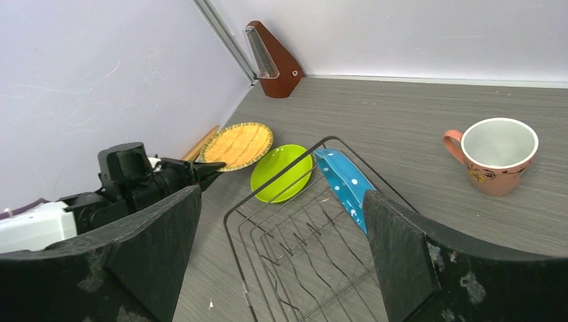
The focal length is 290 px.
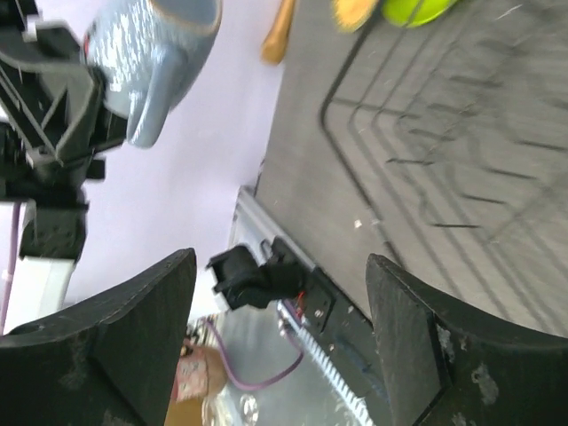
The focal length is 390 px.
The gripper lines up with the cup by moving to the left.
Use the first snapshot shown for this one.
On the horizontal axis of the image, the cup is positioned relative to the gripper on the right.
